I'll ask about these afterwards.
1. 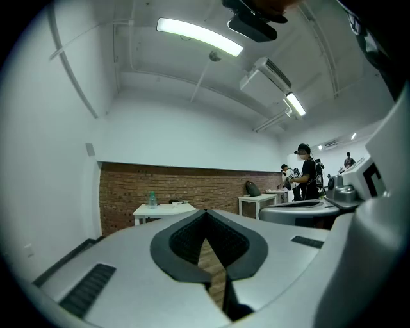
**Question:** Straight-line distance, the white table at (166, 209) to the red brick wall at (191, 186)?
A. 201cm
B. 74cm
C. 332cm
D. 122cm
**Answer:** B. 74cm

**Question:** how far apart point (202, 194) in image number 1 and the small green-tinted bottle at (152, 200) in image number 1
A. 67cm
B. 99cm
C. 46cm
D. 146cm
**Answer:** B. 99cm

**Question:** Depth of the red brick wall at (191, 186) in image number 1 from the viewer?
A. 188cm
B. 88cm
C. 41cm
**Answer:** A. 188cm

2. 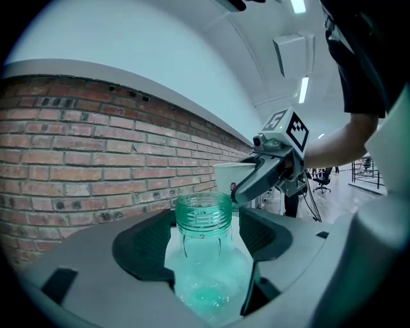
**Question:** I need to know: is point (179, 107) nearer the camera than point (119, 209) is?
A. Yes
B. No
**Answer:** B. No

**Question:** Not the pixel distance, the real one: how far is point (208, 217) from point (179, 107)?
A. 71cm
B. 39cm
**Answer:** A. 71cm

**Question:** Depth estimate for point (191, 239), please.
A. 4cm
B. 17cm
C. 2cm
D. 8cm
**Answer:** D. 8cm

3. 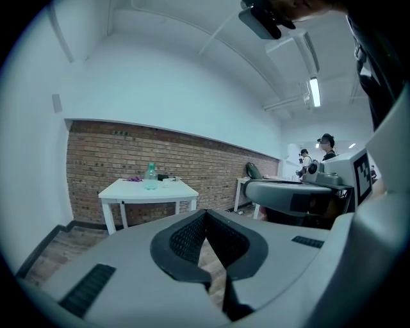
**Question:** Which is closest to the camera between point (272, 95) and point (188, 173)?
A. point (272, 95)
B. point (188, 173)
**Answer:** B. point (188, 173)

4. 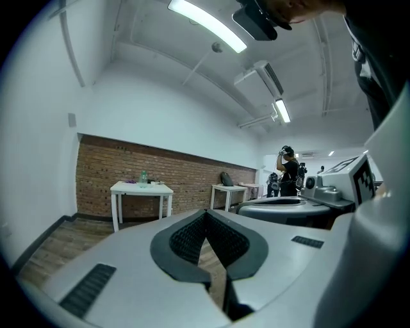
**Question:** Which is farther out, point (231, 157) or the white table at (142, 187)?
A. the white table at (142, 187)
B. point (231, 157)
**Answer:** B. point (231, 157)

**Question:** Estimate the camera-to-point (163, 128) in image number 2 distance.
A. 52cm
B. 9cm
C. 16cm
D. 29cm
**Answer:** A. 52cm

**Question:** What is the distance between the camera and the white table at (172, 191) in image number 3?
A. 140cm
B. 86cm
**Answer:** B. 86cm

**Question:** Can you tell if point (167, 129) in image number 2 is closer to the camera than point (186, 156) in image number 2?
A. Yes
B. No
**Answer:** A. Yes

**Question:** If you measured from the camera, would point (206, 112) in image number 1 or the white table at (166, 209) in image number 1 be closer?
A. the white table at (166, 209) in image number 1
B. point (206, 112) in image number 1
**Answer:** A. the white table at (166, 209) in image number 1

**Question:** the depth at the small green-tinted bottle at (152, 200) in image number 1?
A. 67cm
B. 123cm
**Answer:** B. 123cm

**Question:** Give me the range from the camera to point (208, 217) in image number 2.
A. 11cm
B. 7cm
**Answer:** B. 7cm

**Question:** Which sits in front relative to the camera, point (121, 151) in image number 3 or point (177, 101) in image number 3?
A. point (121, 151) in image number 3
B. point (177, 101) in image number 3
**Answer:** A. point (121, 151) in image number 3

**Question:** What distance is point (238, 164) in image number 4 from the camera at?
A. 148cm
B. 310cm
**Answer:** B. 310cm

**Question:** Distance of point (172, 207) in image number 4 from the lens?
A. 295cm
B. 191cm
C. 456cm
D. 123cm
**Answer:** B. 191cm

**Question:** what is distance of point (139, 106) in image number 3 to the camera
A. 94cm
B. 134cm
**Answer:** A. 94cm

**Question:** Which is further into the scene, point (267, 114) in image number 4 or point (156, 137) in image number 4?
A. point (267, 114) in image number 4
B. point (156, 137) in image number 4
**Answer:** A. point (267, 114) in image number 4

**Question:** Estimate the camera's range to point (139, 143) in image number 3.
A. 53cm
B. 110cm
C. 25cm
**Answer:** B. 110cm

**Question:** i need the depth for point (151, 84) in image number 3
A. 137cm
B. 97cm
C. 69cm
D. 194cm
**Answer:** B. 97cm

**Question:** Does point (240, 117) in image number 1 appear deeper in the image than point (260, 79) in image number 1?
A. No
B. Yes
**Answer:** B. Yes

